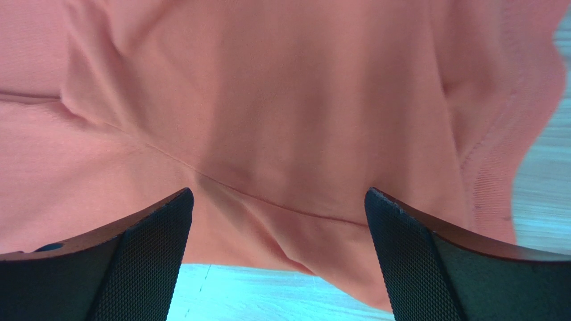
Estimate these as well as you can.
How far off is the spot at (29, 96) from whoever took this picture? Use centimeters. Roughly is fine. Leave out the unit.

15

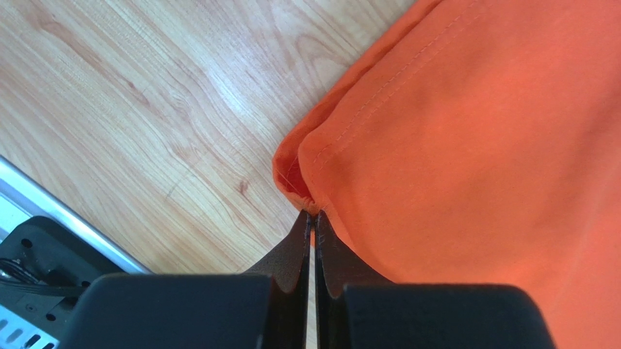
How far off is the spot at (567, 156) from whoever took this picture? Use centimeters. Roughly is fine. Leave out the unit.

17

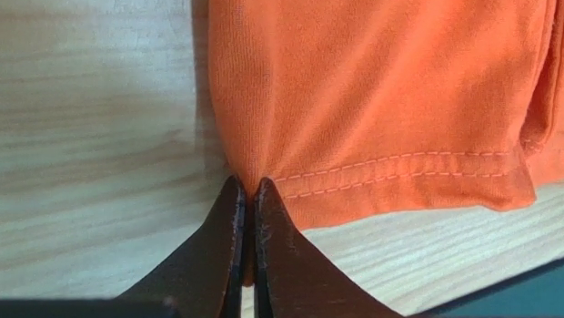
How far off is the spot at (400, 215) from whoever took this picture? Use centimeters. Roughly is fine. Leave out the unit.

20

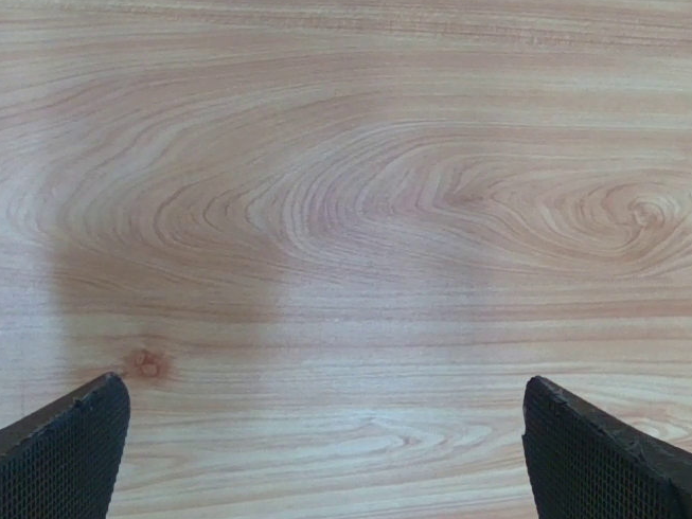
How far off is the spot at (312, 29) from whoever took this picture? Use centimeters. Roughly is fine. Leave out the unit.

24

